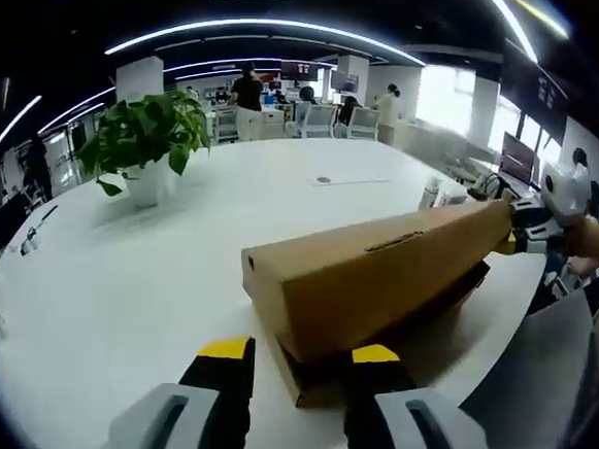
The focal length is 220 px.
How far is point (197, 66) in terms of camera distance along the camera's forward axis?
172.52 inches

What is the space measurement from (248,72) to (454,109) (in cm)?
399.5

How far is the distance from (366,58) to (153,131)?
6329mm

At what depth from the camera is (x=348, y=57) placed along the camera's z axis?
435.8 cm

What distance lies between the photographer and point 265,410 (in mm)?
155

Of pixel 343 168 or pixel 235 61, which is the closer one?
pixel 343 168

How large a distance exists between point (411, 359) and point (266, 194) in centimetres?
46.4

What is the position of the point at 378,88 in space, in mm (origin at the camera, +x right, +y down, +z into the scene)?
(2127, -3744, 4765)

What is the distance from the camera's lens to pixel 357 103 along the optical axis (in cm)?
286.2

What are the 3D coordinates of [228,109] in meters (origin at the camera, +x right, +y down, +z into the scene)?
(-0.992, -1.632, 2.637)

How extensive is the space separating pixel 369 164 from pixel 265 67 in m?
6.201

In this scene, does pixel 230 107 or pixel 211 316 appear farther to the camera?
pixel 230 107

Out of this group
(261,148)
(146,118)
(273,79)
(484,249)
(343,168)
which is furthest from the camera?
(273,79)

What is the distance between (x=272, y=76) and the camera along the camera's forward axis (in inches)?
207.53

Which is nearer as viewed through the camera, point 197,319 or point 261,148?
point 197,319

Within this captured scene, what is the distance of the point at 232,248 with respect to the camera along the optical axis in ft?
1.179

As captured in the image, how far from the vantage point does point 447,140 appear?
324.1cm

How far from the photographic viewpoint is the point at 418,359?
0.199 m

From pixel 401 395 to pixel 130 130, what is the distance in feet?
1.742

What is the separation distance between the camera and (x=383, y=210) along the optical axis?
1.628ft

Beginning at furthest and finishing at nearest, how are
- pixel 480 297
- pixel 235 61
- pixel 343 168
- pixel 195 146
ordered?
pixel 235 61 > pixel 343 168 > pixel 195 146 > pixel 480 297

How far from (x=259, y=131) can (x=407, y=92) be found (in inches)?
155.91

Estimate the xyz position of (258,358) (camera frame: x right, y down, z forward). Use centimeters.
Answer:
(-4.6, 14.9, 20.5)
